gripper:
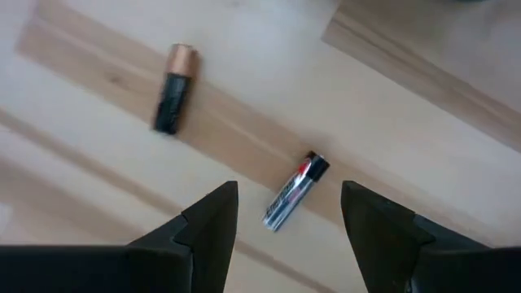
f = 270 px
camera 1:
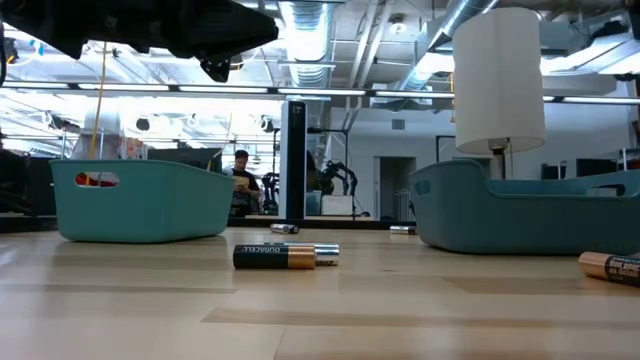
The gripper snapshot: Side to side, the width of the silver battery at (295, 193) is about one centimetre.
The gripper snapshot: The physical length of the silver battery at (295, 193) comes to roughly five centimetres.
